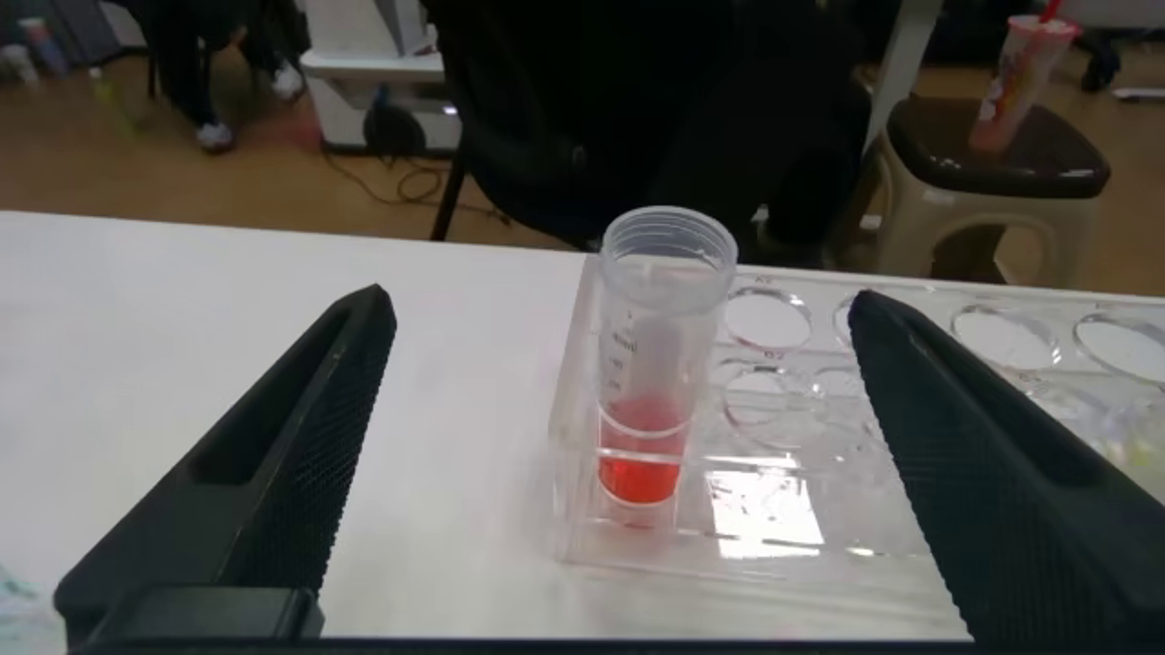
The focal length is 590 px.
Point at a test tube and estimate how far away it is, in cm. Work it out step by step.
Location: (668, 248)
Edge pixels: (598, 354), (706, 357)
Span in the image = √((706 − 598)² + (357 − 354)²) = 108 px
Actual span ≈ 2.8 cm
Distance = focal length × actual span ÷ span in the image = 590 × 2.8 ÷ 108 = 15.3 cm
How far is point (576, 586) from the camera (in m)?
0.201
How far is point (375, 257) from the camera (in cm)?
33.5
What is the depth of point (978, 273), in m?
1.262
